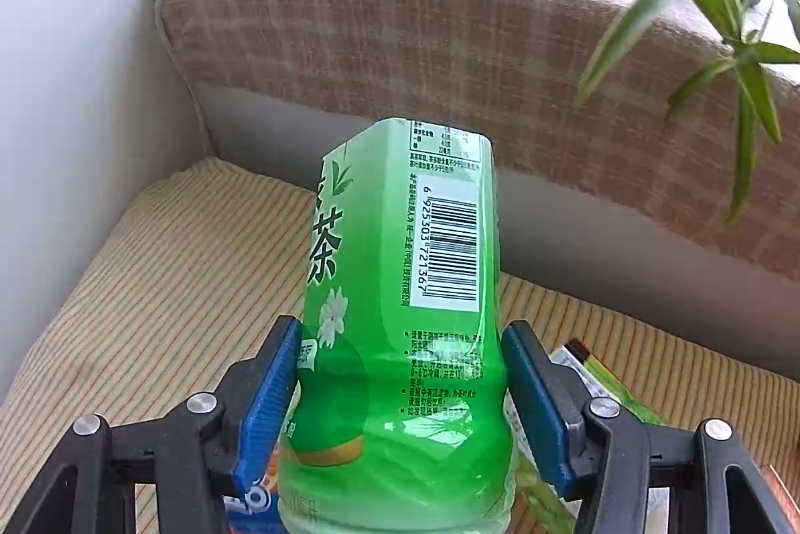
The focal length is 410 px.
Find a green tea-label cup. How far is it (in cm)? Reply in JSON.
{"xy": [402, 326], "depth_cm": 8.8}
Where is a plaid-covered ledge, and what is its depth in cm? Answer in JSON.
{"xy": [463, 17], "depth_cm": 22.5}
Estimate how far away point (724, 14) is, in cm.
12.3
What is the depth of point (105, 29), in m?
0.29
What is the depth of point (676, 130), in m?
0.20
